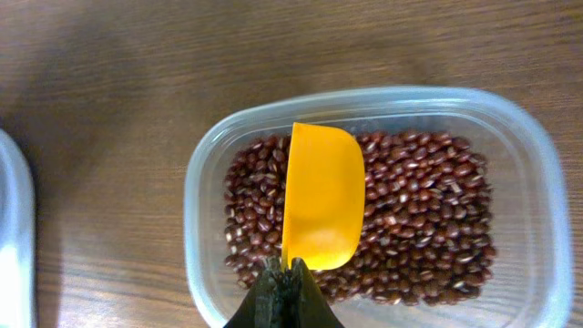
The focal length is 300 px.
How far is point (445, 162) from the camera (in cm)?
15.1
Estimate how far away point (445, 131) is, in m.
0.146
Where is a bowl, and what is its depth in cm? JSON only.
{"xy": [519, 140], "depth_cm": 11.5}
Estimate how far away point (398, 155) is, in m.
0.155
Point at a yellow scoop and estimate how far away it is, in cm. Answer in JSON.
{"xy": [324, 183], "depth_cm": 11.3}
